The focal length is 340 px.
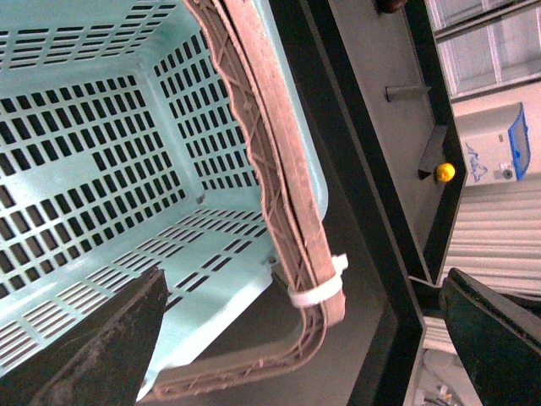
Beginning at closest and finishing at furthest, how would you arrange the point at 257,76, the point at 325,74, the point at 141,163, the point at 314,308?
the point at 257,76
the point at 314,308
the point at 141,163
the point at 325,74

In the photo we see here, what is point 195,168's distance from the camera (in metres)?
0.458

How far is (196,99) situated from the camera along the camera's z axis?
1.338 feet

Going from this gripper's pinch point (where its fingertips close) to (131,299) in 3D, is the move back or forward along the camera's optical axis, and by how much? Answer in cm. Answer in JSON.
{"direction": "back", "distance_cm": 2.1}

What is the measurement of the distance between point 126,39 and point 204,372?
1.128 ft

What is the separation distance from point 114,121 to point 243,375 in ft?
1.084

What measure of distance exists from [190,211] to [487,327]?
41.1cm

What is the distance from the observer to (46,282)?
33.5cm

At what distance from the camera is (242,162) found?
41.4 cm

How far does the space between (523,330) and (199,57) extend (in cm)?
39.1

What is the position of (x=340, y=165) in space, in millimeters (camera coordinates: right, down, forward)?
(158, -92, 760)

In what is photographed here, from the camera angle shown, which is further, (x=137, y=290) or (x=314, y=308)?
(x=314, y=308)

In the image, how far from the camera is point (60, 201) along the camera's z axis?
35.0 centimetres

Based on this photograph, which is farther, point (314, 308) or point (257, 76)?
point (314, 308)

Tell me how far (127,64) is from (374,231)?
635mm

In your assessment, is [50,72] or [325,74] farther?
[325,74]

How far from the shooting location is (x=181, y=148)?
45.3 cm

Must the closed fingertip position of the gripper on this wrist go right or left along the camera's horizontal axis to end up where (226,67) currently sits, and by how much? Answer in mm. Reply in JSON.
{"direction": "left", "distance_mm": 28}

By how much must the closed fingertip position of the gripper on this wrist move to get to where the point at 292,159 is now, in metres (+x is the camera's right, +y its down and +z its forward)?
(0.001, -0.042, 0.050)

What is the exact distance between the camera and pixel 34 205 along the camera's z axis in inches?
13.09

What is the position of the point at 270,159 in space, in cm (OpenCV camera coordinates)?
(0.0, -2.1, 15.2)

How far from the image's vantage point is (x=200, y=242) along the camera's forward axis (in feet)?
1.192

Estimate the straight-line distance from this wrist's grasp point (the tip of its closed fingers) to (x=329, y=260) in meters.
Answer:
0.070

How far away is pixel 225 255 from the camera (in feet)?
1.054

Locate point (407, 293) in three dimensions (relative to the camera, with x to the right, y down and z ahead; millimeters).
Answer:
(359, 227, 880)

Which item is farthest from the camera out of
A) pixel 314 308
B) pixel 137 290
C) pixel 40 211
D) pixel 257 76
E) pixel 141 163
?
pixel 141 163

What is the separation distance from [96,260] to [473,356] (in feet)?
1.231
